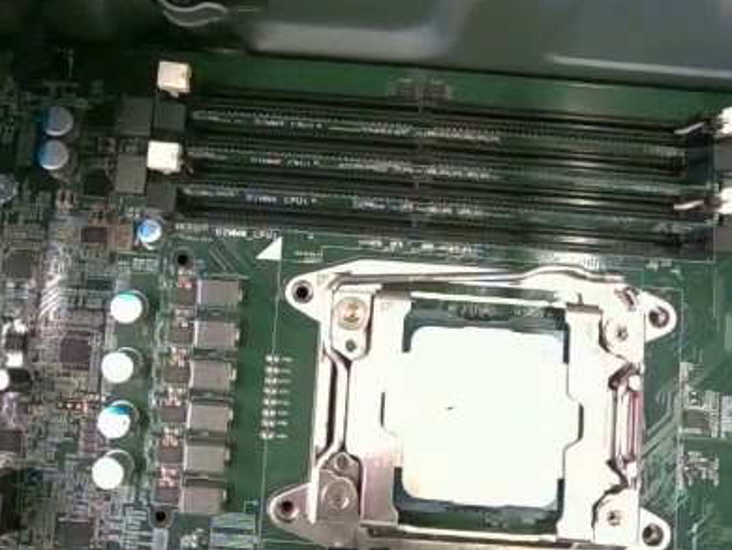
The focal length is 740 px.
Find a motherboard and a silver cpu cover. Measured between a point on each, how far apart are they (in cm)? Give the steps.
Motherboard: pixel (271, 312), depth ≈ 19.4 cm
Silver cpu cover: pixel (445, 410), depth ≈ 18.4 cm
Difference across the image ≈ 5.0 cm
Depth difference = 19.4 − 18.4 = 1.0 cm
Distance = √(difference across the image² + depth difference²) = √(5.0² + 1.0²) = 5.1 cm
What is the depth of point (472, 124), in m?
0.198
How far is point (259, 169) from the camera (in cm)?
19.5
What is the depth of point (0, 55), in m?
0.201
